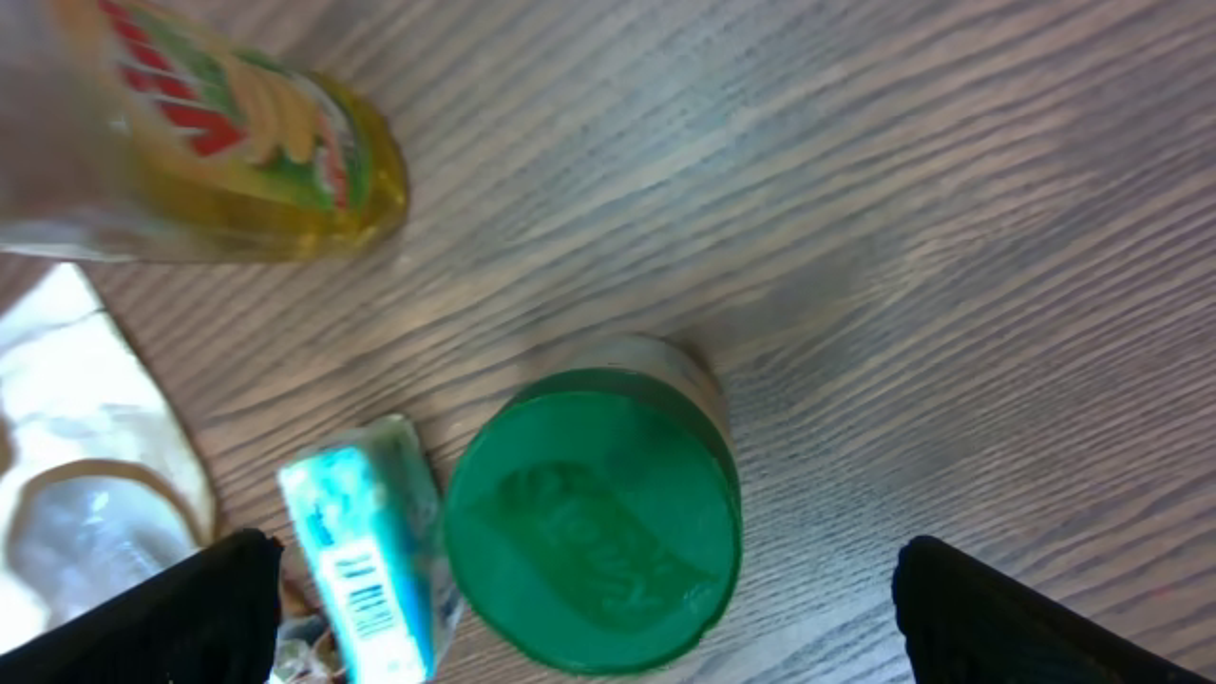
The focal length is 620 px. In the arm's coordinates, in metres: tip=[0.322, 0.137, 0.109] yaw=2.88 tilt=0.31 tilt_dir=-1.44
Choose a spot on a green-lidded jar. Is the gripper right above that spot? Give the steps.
Green-lidded jar: at (593, 519)
Where the gripper would land: (623, 481)
Error right in the picture ~ -0.007 m
Error up in the picture ~ -0.009 m
Picture right, in the arm's axes = (cos(yaw), sin(yaw)) = (cos(2.88), sin(2.88)) = (-0.966, 0.259)
Picture up, in the arm's axes = (-sin(yaw), cos(yaw)) = (-0.259, -0.966)
Move = error right * picture right + error up * picture up = -0.007 * (-0.966, 0.259) + (-0.009) * (-0.259, -0.966) = (0.009, 0.007) m
Goal = tip + move = (0.322, 0.137) + (0.009, 0.007) = (0.331, 0.144) m
Distance to move = sqrt(0.009**2 + 0.007**2) = 0.011 m
Lined up (within 0.02 m)? 0.011 < 0.02, so yes
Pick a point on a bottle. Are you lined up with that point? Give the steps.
Bottle: at (192, 152)
Where the gripper would land: (623, 481)
Error right in the picture ~ -0.087 m
Error up in the picture ~ 0.068 m
Picture right, in the arm's axes = (cos(yaw), sin(yaw)) = (cos(2.88), sin(2.88)) = (-0.966, 0.259)
Picture up, in the arm's axes = (-sin(yaw), cos(yaw)) = (-0.259, -0.966)
Move = error right * picture right + error up * picture up = -0.087 * (-0.966, 0.259) + 0.068 * (-0.259, -0.966) = (0.066, -0.088) m
Goal = tip + move = (0.322, 0.137) + (0.066, -0.088) = (0.388, 0.049) m
Distance to move = sqrt(0.066**2 + (-0.088)**2) = 0.110 m
Lined up (within 0.02 m)? 0.110 >= 0.02, so no
